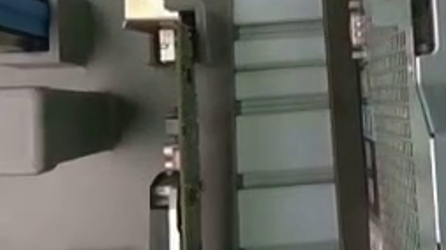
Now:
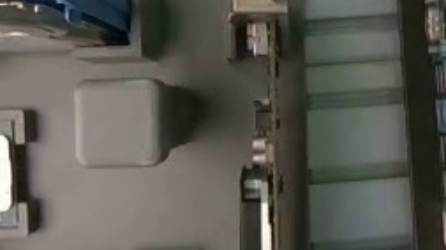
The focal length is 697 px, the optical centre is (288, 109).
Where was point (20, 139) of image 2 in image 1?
out of view
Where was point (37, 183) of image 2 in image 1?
out of view
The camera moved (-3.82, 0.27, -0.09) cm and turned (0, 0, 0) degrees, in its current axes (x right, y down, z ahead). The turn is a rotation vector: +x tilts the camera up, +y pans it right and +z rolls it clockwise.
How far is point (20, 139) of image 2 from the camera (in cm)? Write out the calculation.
In image 1: out of view, so can't triangulate
Estimated depth ≈ 35.3 cm
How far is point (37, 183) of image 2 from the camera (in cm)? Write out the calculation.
In image 1: out of view, so can't triangulate
Estimated depth ≈ 36.4 cm
